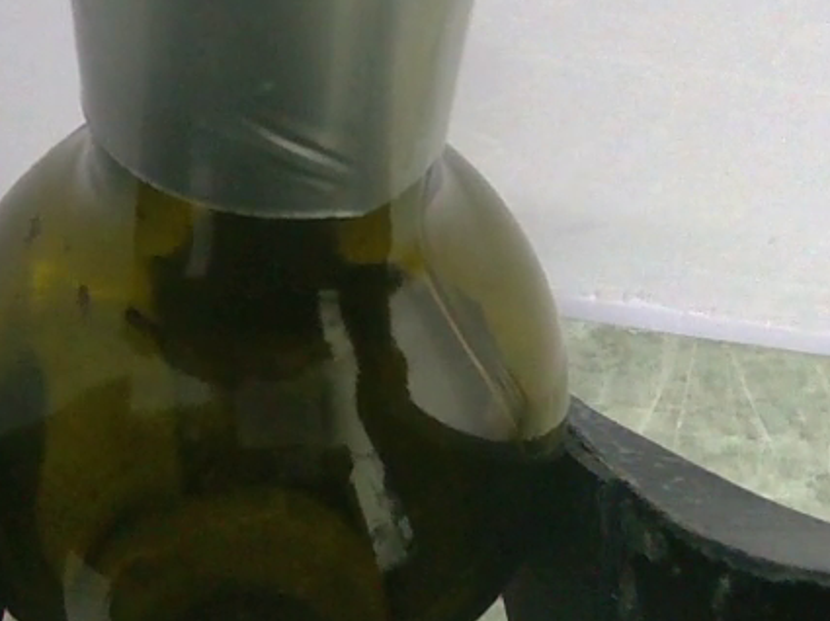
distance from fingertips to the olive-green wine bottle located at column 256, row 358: 69 mm
